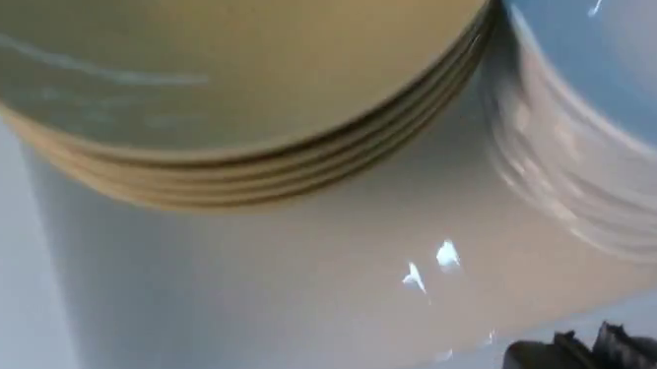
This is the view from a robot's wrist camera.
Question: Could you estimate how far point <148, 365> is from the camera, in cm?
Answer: The depth is 39.6 centimeters.

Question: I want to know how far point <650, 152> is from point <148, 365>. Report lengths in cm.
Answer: 23.3 centimeters or so.

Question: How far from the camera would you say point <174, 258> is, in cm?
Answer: Point <174, 258> sits about 41.5 centimeters away.

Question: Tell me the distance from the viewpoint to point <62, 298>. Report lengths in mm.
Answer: Looks like 413 millimeters.

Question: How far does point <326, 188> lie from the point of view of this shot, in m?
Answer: The camera is 0.326 meters from point <326, 188>.

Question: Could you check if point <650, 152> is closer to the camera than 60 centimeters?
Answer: Yes.

